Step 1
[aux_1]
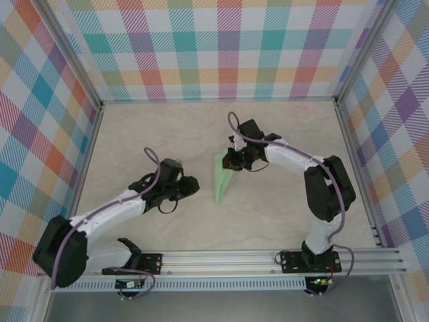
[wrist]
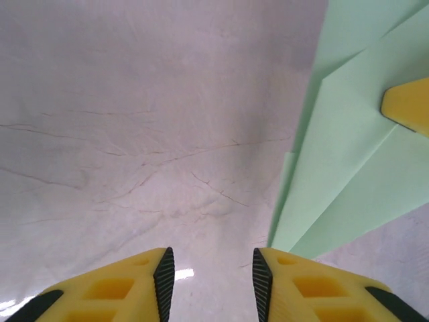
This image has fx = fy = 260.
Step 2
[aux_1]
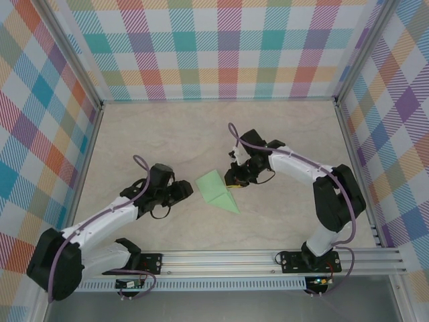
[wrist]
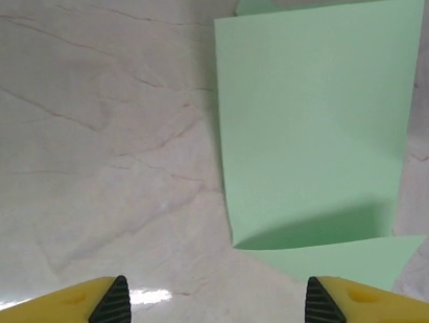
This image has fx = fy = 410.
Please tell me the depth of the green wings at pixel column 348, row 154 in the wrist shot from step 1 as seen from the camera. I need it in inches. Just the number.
6.0
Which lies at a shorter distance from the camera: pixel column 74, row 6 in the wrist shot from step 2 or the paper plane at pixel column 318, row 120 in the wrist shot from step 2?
pixel column 74, row 6 in the wrist shot from step 2
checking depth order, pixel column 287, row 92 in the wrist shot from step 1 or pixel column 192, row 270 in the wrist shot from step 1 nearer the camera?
pixel column 192, row 270 in the wrist shot from step 1
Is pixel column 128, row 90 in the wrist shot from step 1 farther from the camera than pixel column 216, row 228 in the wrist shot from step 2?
No.
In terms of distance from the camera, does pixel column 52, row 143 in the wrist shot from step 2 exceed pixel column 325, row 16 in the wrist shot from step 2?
No.
